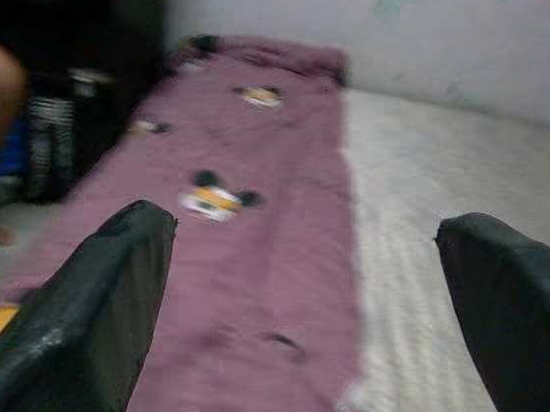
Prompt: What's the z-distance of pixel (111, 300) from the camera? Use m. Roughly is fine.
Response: 0.06

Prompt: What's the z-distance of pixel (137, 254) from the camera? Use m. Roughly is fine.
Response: 0.07

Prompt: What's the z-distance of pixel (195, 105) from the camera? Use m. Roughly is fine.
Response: 1.00

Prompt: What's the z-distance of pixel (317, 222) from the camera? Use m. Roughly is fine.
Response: 0.70

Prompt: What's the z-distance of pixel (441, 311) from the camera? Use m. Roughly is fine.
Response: 0.62

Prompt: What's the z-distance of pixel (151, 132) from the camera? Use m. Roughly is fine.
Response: 0.88

